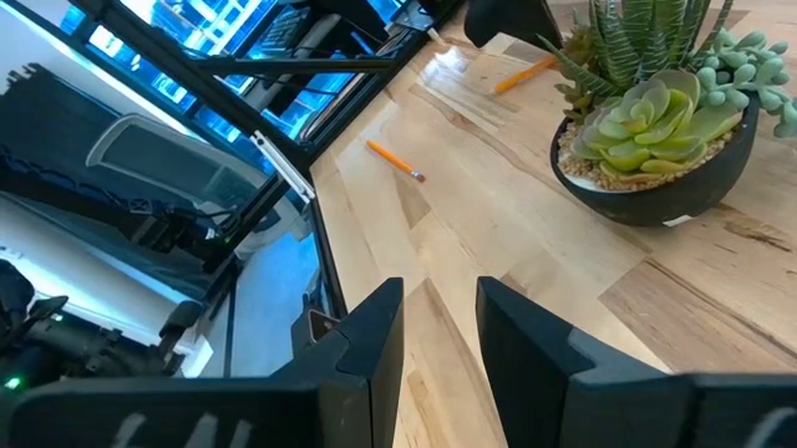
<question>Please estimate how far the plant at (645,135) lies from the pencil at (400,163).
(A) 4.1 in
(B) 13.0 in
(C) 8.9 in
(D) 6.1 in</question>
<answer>(B) 13.0 in</answer>
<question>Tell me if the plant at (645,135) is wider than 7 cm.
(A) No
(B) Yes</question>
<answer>(A) No</answer>
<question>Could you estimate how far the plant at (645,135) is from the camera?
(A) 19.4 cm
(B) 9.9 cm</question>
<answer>(A) 19.4 cm</answer>
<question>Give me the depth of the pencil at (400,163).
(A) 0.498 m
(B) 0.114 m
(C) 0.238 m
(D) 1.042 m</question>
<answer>(A) 0.498 m</answer>
